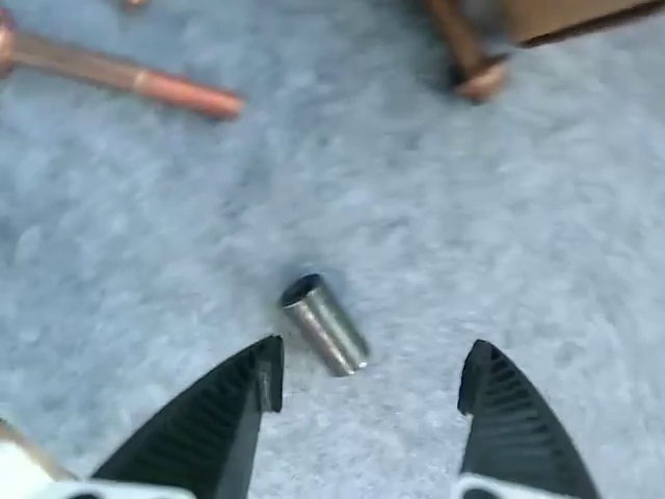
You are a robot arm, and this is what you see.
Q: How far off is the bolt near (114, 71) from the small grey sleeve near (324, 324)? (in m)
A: Best guess: 0.101 meters.
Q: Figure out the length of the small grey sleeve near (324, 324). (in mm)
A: Estimated 40 millimeters.
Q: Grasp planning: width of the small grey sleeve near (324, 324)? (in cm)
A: roughly 1.8 centimeters
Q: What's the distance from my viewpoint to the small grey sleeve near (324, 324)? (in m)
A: Somewhere near 0.162 meters.
